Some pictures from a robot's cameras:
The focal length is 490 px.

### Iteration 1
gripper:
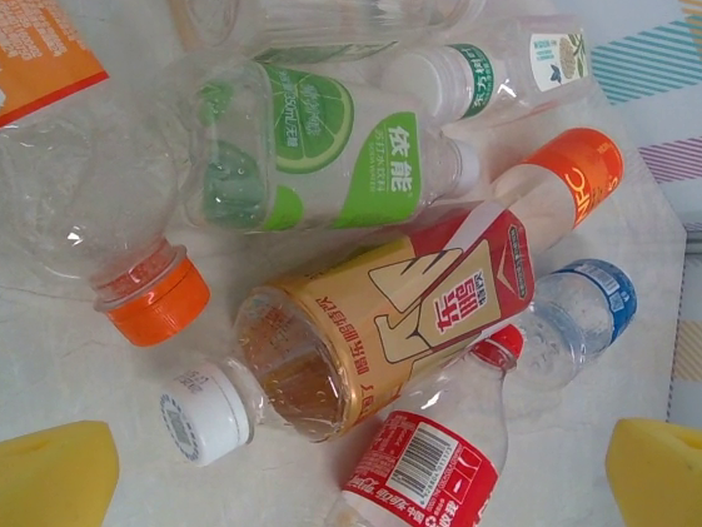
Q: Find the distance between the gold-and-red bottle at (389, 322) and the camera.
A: Approx. 18.1 centimetres.

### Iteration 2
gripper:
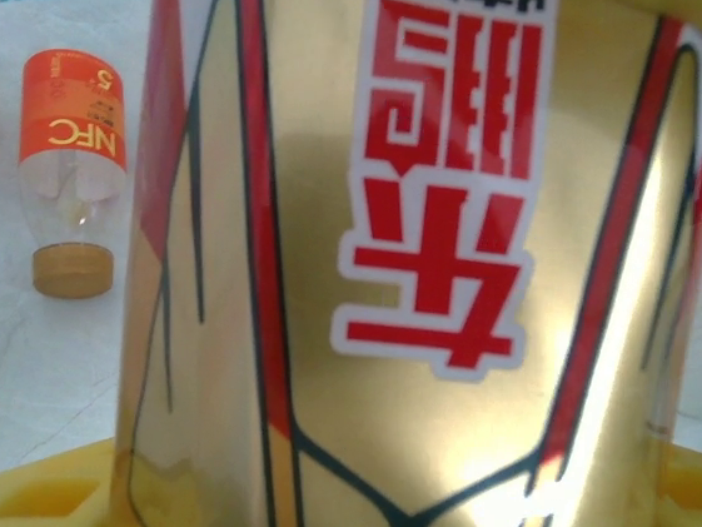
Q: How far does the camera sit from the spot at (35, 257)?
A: Approx. 26.5 centimetres.
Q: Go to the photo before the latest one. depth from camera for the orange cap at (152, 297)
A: Approx. 14.6 centimetres.
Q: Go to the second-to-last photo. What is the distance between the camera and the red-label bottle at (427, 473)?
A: Approx. 21.6 centimetres.
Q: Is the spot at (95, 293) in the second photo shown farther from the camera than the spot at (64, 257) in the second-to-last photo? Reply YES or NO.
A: YES.
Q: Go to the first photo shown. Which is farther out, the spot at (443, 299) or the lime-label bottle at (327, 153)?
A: The spot at (443, 299).
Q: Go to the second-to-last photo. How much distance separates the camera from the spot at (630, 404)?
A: Approx. 53.2 centimetres.
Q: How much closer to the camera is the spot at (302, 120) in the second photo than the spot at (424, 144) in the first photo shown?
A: 15.5 centimetres.
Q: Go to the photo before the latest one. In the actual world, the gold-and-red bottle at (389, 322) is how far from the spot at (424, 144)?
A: Approx. 7.9 centimetres.
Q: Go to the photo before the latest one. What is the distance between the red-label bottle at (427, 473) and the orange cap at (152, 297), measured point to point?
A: Approx. 14.3 centimetres.
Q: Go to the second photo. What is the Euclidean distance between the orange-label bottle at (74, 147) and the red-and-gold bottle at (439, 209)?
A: Approx. 28.9 centimetres.
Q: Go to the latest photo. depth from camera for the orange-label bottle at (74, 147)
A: Approx. 28.0 centimetres.
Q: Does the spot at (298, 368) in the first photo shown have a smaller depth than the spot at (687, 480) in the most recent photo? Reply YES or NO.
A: NO.
